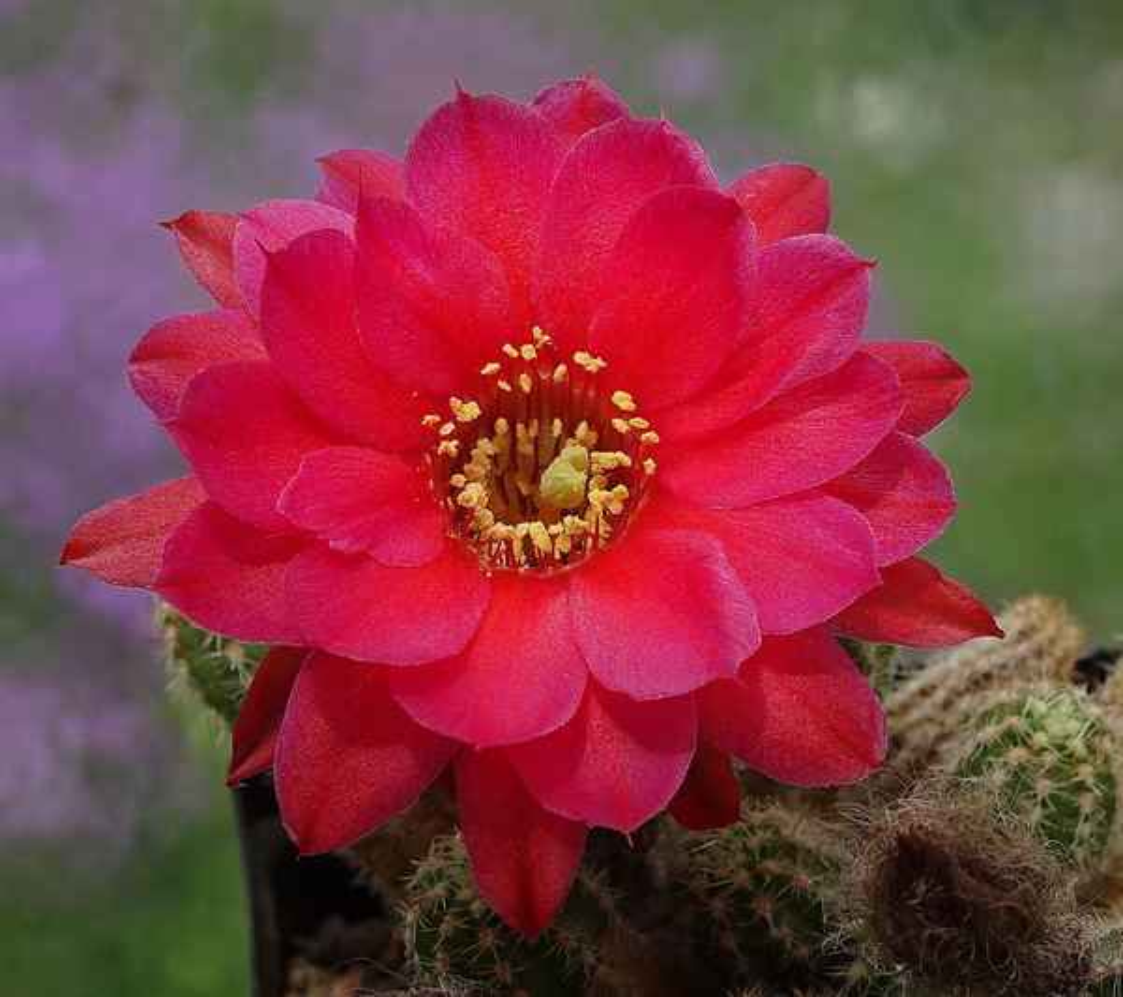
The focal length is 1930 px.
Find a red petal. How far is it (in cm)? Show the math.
Position in the image: (787, 554)
Endpoints: (646, 505), (878, 584)
Apparent size = √((878 − 646)² + (584 − 505)²) = 245 px
True size ≈ 1.6 cm
Depth = focal length × true size / apparent size = 1930 × 1.6 / 245 = 12.6 cm
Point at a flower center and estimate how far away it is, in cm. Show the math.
Position in the image: (541, 459)
Endpoints: (498, 567), (583, 354)
Apparent size = √((583 − 498)² + (567 − 354)²) = 229 px
True size ≈ 1.7 cm
Depth = focal length × true size / apparent size = 1930 × 1.7 / 229 = 14.3 cm
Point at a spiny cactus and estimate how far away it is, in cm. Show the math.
Position in the image: (760, 896)
Endpoints: (743, 984), (777, 805)
Apparent size = √((777 − 743)² + (984 − 805)²) = 182 px
True size ≈ 1.4 cm
Depth = focal length × true size / apparent size = 1930 × 1.4 / 182 = 14.8 cm
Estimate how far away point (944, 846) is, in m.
0.123
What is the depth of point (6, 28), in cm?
21.8
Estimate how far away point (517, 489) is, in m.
0.150
